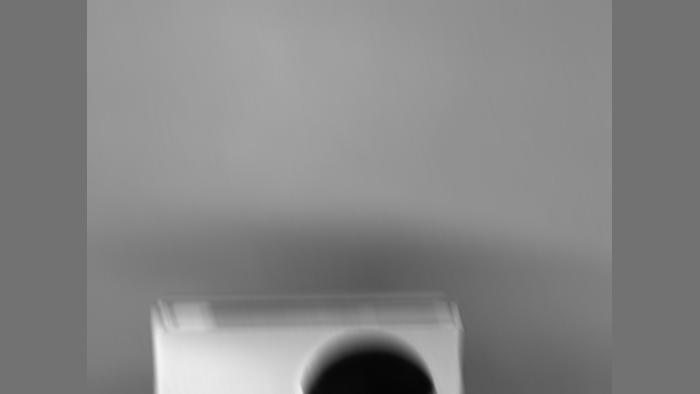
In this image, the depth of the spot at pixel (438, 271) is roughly 0.230 meters.
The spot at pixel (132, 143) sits 0.226 meters from the camera.
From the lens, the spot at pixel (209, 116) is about 0.225 meters away.
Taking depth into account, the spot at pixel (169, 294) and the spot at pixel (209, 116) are 0.076 meters apart.
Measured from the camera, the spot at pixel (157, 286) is 0.230 meters away.
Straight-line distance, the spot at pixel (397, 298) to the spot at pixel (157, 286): 0.101 meters.
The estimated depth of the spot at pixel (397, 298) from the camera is 0.231 meters.
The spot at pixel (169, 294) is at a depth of 0.231 meters.
